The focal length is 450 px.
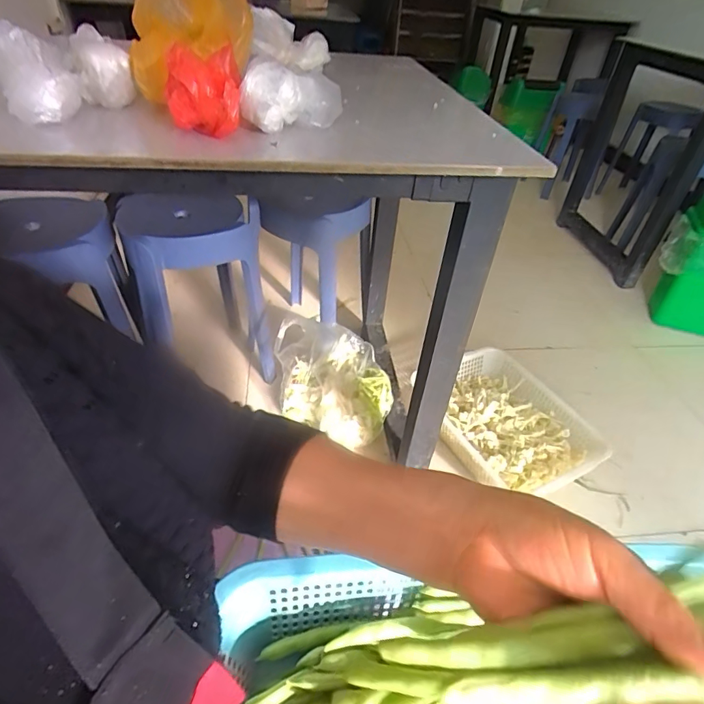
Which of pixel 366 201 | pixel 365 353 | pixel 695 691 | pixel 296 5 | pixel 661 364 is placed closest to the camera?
pixel 695 691

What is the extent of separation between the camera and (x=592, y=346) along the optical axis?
4.538ft

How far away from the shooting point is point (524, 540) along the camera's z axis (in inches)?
8.46

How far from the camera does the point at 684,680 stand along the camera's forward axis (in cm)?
16.9

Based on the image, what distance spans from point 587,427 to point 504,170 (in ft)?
2.614

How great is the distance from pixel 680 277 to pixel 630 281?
11.33 inches

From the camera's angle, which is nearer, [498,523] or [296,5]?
[498,523]

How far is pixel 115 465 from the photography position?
207mm

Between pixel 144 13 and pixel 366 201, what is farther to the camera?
pixel 366 201

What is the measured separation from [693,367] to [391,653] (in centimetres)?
155.5

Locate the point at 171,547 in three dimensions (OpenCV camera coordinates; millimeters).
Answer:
(-103, 112, 257)

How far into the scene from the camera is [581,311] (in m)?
1.487

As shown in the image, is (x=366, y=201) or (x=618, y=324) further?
(x=618, y=324)

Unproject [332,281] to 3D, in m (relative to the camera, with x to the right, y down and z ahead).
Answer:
(-0.044, -0.160, 1.019)

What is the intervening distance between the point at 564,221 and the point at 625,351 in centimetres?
80.9

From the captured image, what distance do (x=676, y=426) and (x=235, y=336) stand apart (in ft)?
4.076

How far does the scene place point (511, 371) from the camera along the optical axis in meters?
1.157

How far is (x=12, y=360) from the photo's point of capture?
0.561 feet

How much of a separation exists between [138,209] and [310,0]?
4.401 ft

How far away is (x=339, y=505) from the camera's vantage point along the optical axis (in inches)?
11.19

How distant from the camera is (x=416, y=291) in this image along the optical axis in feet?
5.574

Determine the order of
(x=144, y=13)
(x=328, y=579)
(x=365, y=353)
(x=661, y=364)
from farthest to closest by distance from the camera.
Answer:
(x=661, y=364)
(x=365, y=353)
(x=144, y=13)
(x=328, y=579)

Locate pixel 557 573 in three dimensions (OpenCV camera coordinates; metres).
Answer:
(0.094, 0.102, 0.205)
